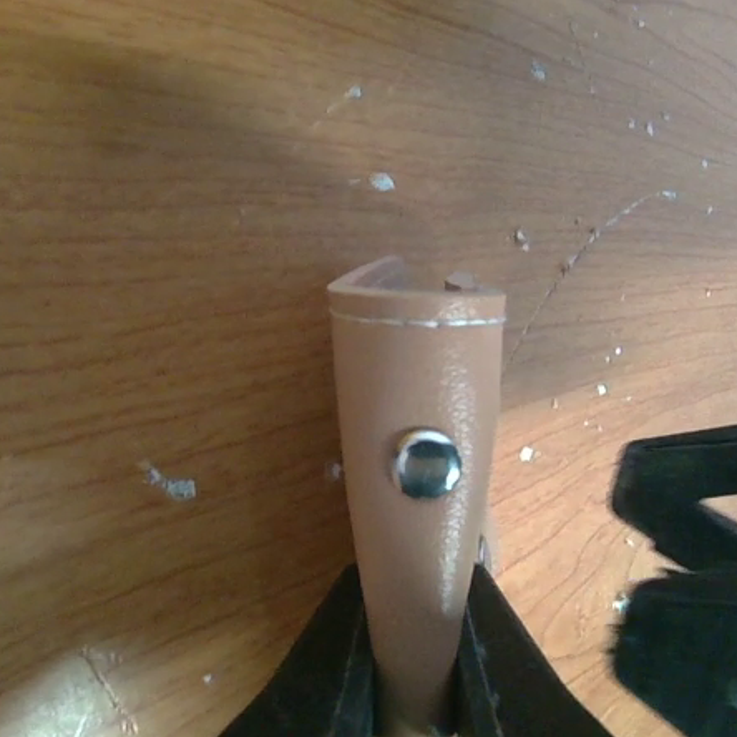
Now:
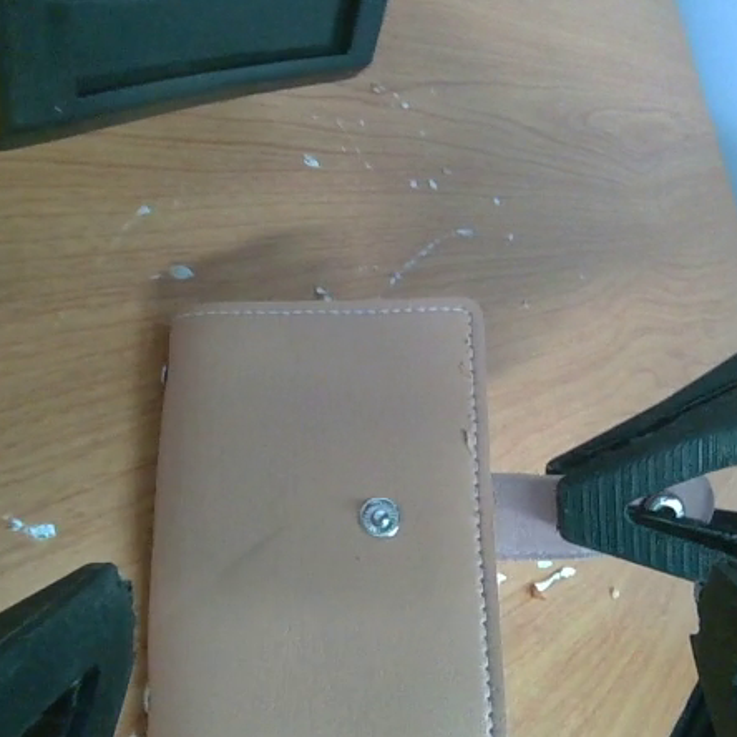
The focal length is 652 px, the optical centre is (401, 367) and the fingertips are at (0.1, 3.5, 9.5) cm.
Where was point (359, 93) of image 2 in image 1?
out of view
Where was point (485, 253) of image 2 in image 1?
[683, 223]
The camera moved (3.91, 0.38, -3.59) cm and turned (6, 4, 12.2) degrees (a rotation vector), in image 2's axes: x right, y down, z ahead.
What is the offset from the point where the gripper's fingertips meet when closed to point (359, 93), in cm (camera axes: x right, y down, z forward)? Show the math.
Match in image 1: out of view, so can't triangulate
Depth by eye: about 24.4 cm
Right of the camera = (x - centre x) * depth / focal length = (359 - 401) * 24.4 / 652 = -1.6 cm
Down from the camera = (y - centre y) * depth / focal length = (93 - 367) * 24.4 / 652 = -10.3 cm
From the fingertips = (right, down, depth) - fingertips = (-1.6, -10.3, 24.4) - (0.1, 3.5, 9.5) = (-1.7, -13.8, 14.9) cm
Between the fingers? no
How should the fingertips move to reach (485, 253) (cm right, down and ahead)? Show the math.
Match in image 1: (683, 223)
Lens distortion: small
Without the rotation = (683, 223) rotated by (-6, -4, -12.2) degrees = (598, 247)
Shift in x = 598 - 485 = 113 px
Pixels from centre = 598 - 401 = 197 px
Depth = (focal length * move right - pixels from centre * move ahead) / shift = (652 * 3.91 - 197 * (-3.59)) / 113 = (2549.32 - (-707.23)) / 113 = 3256.55 / 113 = 28.8 cm
Right of the camera = (x - centre x) * depth / focal length = (485 - 401) * 28.8 / 652 = 3.7 cm
Down from the camera = (y - centre y) * depth / focal length = (253 - 367) * 28.8 / 652 = -5.0 cm
From the fingertips = (right, down, depth) - fingertips = (3.7, -5.0, 28.8) - (0.1, 3.5, 9.5) = (3.6, -8.5, 19.3) cm
Between the fingers? no
